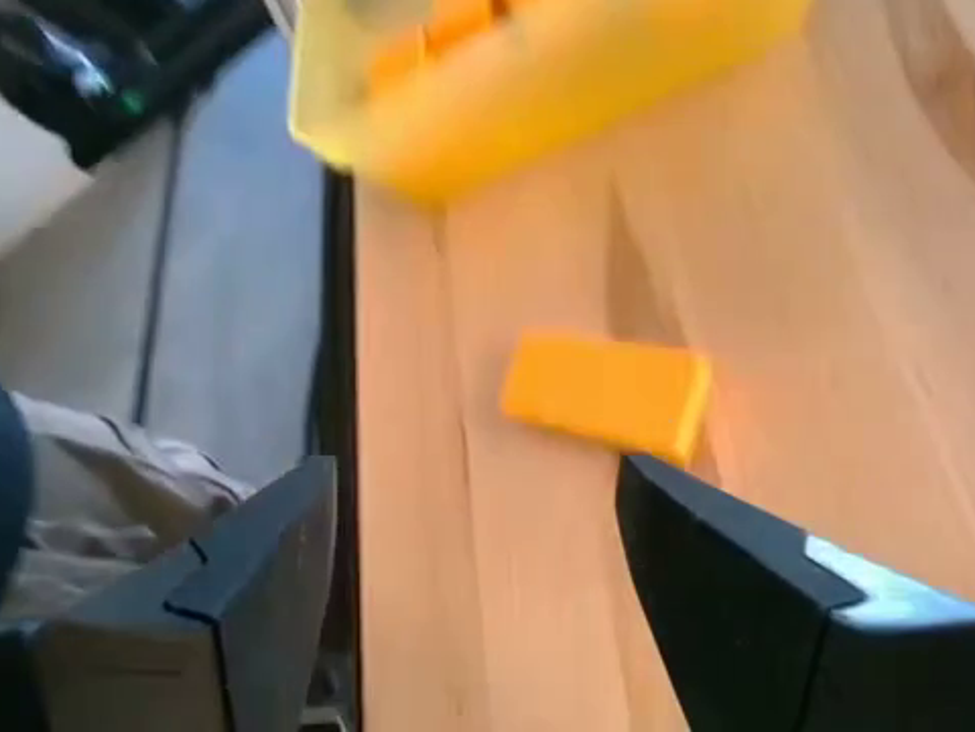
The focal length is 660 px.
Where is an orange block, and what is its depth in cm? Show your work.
Location: (604, 389)
Edges: (513, 363), (703, 414)
Size in the image = sqrt((703 - 513)^2 + (414 - 363)^2) = 197 px
Real size: about 6.3 cm
Distance = focal length * real size / size in the image = 660 * 6.3 / 197 = 21.1 cm
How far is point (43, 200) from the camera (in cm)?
296.4
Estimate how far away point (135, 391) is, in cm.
206.2
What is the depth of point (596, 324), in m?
0.230
